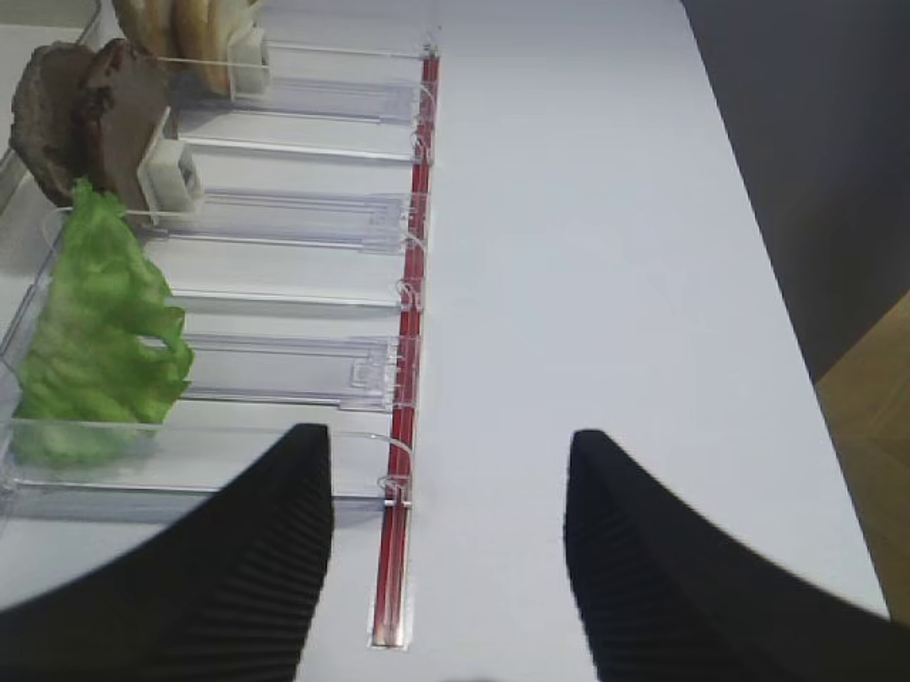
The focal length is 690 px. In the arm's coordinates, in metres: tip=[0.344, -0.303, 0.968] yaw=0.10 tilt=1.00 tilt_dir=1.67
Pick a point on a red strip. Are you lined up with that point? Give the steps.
Red strip: pixel (414, 284)
Spot straight below the gripper: (452, 654)
Error right in the picture ≈ -0.021 m
Error up in the picture ≈ 0.181 m
Picture right, in the arm's axes = (cos(yaw), sin(yaw)) = (cos(0.10), sin(0.10)) = (0.995, 0.100)
Picture up, in the arm's axes = (-sin(yaw), cos(yaw)) = (-0.100, 0.995)
Move = error right · picture right + error up · picture up = -0.021 · (0.995, 0.100) + 0.181 · (-0.100, 0.995) = (-0.039, 0.178) m
Goal = tip + move = (0.344, -0.303) + (-0.039, 0.178) = (0.305, -0.125) m
Distance to move = √((-0.039)² + 0.178²) = 0.182 m
Lined up (within 0.02 m)? 0.182 ≥ 0.02, so no
